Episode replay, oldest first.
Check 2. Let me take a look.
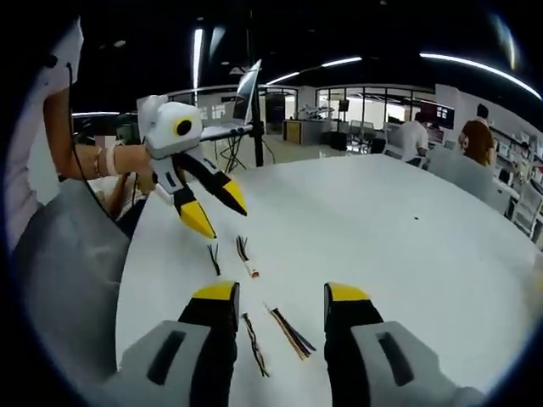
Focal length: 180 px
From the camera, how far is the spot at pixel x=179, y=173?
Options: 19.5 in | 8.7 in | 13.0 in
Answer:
8.7 in
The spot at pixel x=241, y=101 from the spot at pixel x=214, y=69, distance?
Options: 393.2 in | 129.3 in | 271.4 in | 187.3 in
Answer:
187.3 in
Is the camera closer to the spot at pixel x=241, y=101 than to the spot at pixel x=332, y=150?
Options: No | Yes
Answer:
Yes
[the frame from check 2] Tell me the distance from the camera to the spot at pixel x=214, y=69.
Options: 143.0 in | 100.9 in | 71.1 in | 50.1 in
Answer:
143.0 in
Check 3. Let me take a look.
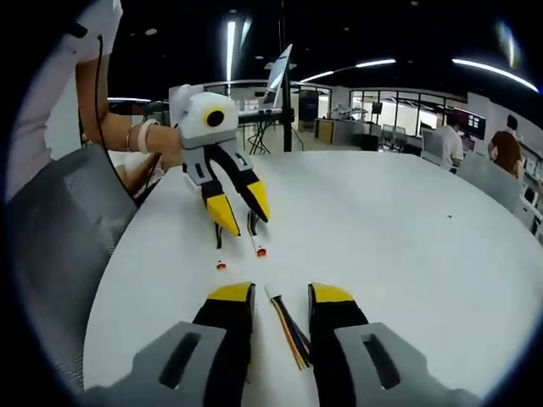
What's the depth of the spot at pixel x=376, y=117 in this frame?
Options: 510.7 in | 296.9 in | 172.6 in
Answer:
172.6 in
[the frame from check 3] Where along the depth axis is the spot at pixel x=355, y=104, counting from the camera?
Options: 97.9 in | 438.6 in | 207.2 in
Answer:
207.2 in
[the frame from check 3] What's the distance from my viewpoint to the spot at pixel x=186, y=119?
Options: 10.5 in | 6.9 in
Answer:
6.9 in
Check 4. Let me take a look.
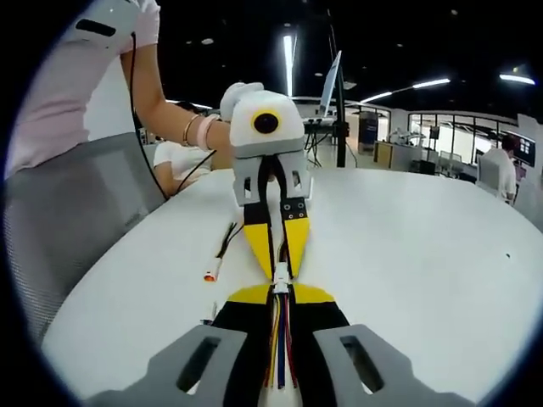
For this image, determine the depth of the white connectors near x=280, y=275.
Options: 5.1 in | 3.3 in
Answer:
5.1 in
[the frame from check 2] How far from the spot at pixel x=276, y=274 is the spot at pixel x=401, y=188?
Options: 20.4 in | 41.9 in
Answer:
20.4 in
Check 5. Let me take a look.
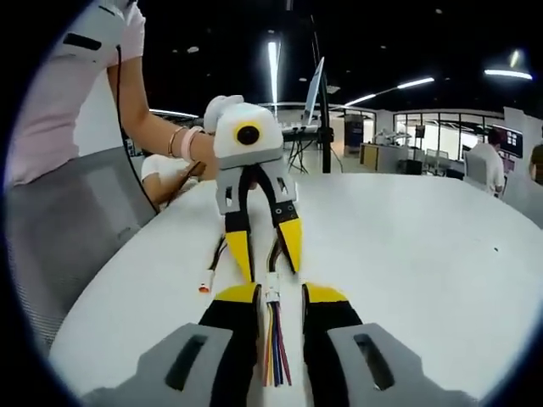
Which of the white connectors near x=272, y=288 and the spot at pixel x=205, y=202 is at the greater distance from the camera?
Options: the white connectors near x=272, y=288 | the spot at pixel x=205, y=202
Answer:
the spot at pixel x=205, y=202
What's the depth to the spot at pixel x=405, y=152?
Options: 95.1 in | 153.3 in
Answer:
153.3 in
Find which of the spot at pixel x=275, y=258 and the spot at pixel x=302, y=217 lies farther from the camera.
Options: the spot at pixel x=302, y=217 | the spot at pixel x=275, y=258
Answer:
the spot at pixel x=302, y=217
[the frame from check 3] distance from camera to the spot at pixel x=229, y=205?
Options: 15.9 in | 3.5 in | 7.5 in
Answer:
7.5 in
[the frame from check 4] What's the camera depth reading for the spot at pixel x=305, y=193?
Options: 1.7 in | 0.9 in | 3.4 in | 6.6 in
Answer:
6.6 in
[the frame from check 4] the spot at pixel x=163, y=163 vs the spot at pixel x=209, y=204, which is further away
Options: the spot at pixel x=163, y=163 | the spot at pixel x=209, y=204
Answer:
the spot at pixel x=163, y=163
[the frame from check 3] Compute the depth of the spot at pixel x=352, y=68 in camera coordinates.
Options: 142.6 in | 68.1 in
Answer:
142.6 in
